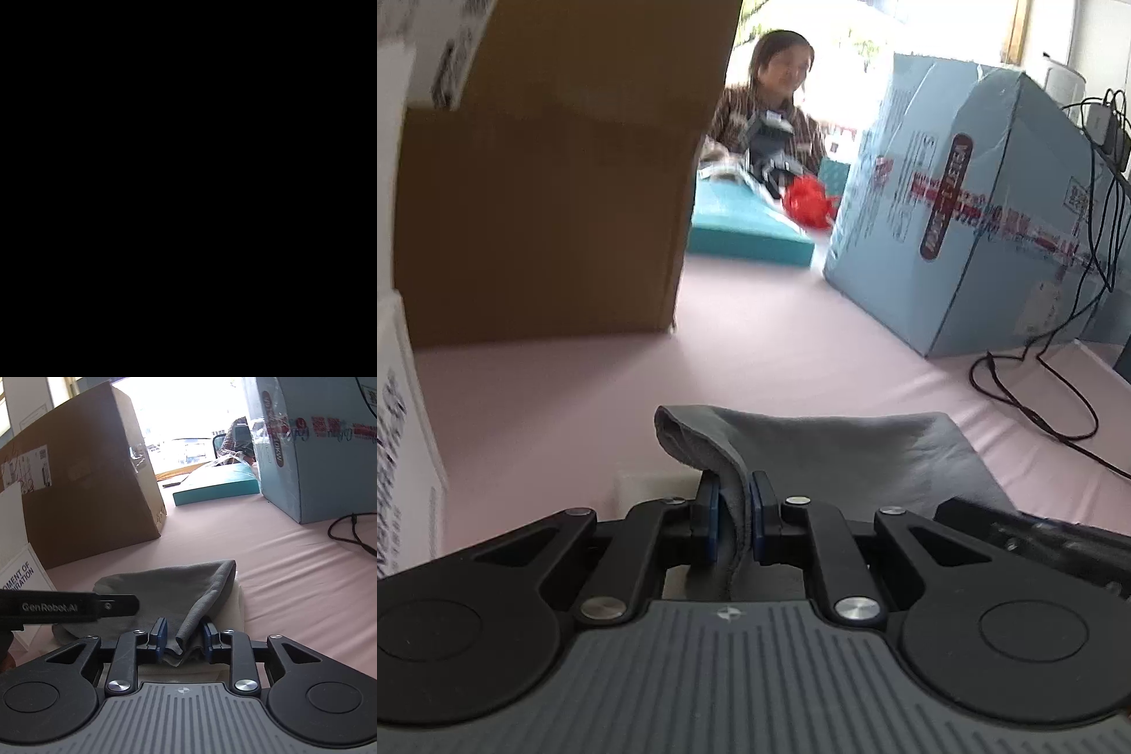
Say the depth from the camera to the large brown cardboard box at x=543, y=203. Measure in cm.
Looks like 21.5 centimeters.
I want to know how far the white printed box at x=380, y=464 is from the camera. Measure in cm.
8.7 centimeters from the camera.
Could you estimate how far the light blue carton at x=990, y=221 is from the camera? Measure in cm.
31.4 centimeters or so.
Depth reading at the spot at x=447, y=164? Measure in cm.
Close to 17.1 centimeters.
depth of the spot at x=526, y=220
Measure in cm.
Looks like 21.5 centimeters.
